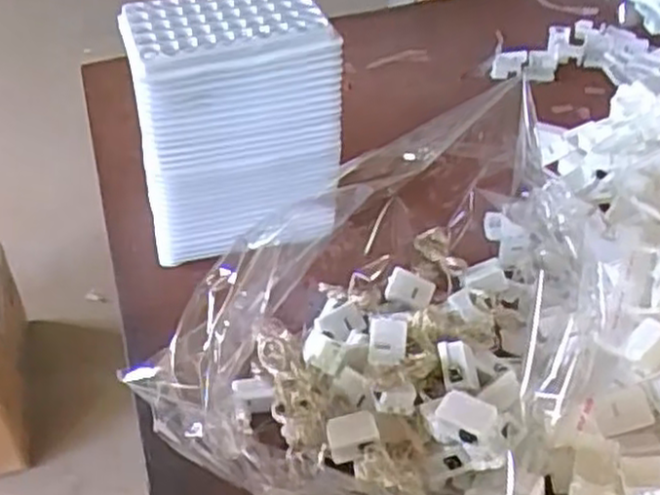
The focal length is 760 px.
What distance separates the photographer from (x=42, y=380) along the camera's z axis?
4.482 ft

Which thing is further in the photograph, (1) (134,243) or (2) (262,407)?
(1) (134,243)

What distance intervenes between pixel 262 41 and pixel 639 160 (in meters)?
0.28

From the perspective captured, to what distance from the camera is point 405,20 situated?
878 millimetres

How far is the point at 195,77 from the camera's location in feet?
1.46

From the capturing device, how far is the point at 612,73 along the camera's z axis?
731mm

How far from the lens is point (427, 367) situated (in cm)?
39.7

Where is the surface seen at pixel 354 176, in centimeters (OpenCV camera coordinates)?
(1.6, -4.9, 53.2)

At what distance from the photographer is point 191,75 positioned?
44.3cm

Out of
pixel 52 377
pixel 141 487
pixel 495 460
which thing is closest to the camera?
pixel 495 460

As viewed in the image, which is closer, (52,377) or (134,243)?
(134,243)

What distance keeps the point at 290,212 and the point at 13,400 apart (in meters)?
0.86

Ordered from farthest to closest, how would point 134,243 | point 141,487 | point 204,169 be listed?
point 141,487 → point 134,243 → point 204,169

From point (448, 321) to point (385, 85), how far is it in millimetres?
419

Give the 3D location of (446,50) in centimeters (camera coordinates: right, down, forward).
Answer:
(12.4, -21.2, 82.7)

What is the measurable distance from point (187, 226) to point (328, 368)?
6.72 inches

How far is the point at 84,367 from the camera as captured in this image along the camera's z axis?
4.473ft

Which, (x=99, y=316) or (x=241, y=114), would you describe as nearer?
(x=241, y=114)

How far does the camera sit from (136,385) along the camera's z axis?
44.8cm

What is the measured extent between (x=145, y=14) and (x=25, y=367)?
42.41 inches

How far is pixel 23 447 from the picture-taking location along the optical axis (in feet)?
3.94

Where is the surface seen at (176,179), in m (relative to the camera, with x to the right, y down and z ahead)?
(-0.101, -0.044, 0.487)

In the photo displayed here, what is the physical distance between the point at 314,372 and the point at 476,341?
8.9 centimetres
